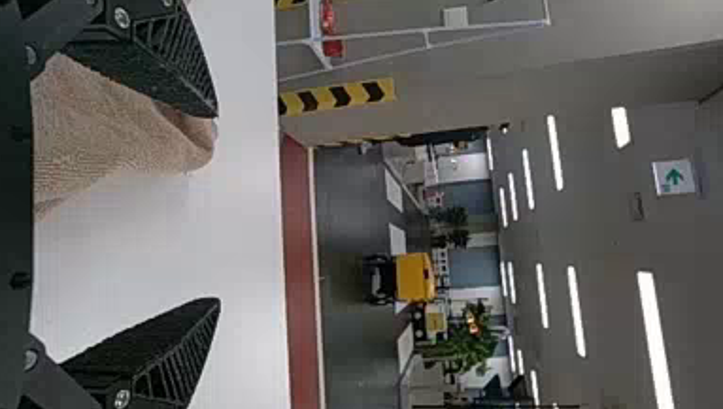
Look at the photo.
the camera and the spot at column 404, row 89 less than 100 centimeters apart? no
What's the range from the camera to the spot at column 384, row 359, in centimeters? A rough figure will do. Depth: 531 centimeters.
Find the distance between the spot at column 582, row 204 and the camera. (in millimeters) Around 5116 millimeters.
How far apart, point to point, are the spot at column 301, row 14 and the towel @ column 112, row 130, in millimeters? ~2386 millimeters
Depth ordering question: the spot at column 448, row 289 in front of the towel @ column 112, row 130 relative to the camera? no
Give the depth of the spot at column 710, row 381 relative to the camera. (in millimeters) Estimated at 2697 millimeters.
